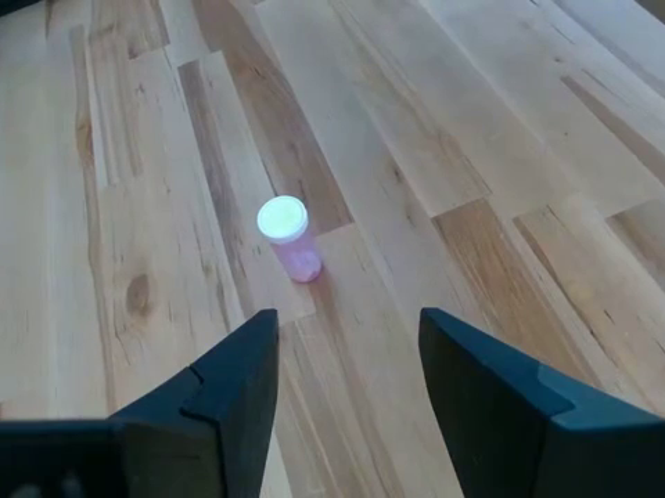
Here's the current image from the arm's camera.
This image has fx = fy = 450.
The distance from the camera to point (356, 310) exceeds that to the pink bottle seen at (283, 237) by 4cm.
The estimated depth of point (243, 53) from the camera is 40cm.
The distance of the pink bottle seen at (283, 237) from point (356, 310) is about 7cm.
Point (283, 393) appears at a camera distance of 25cm.
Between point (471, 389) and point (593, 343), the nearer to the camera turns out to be point (471, 389).
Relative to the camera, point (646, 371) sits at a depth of 23cm.
